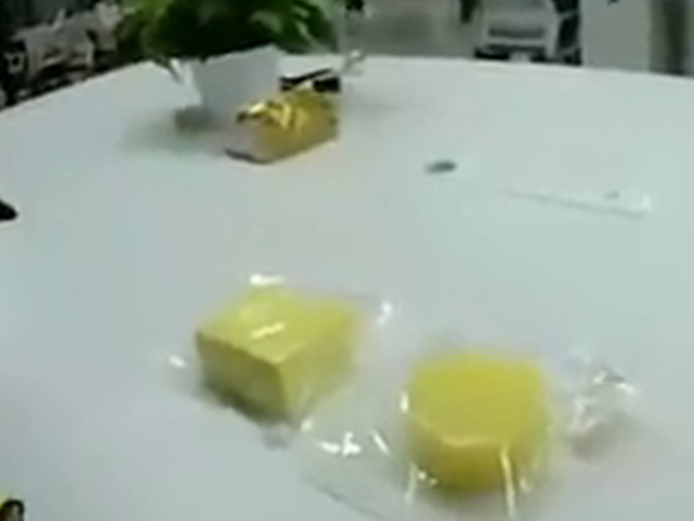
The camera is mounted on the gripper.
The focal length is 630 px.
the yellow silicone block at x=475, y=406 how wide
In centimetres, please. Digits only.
7.4
